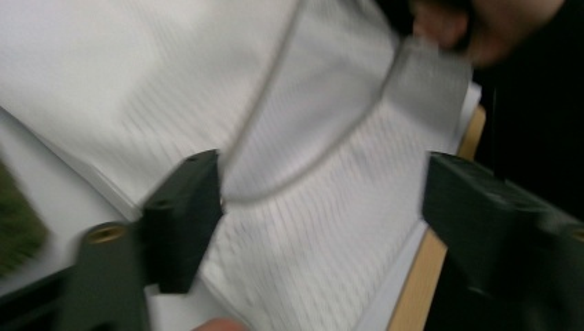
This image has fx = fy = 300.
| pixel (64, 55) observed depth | 20.0 centimeters. |
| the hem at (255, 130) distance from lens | 19.4 centimeters. |
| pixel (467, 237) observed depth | 8.0 centimeters. |
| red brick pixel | Not in the image. |
